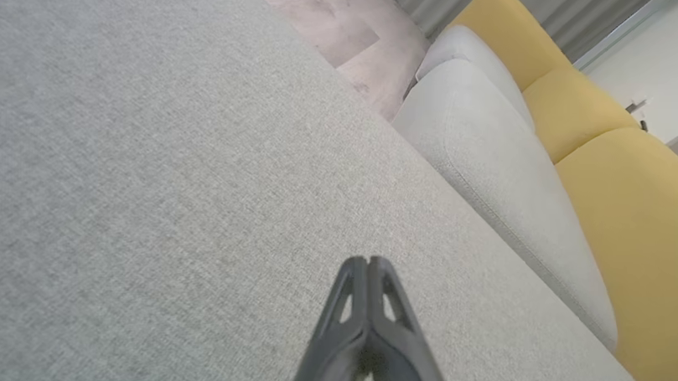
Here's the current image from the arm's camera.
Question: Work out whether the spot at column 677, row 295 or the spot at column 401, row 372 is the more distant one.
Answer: the spot at column 677, row 295

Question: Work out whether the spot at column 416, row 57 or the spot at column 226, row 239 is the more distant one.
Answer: the spot at column 416, row 57

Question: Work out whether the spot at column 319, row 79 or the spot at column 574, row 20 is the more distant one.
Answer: the spot at column 574, row 20

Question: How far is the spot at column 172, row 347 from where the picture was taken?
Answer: around 14 centimeters

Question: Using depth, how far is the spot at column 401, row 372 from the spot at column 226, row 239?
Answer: around 13 centimeters

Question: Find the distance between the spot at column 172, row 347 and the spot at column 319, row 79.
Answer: around 28 centimeters

